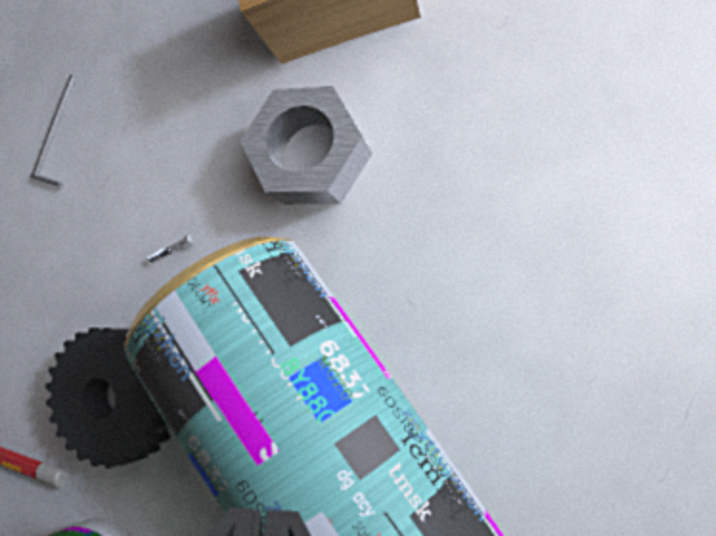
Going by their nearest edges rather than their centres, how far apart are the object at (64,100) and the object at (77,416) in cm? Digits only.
7.0

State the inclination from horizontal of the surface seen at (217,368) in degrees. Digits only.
3

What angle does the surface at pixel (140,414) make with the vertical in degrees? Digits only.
89

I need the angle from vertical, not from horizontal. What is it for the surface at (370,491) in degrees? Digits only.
60

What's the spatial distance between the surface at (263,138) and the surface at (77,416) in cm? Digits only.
12.9

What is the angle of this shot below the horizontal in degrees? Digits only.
77

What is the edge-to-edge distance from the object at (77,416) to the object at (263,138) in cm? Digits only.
7.4

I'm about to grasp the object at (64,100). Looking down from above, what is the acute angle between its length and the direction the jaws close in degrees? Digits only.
71

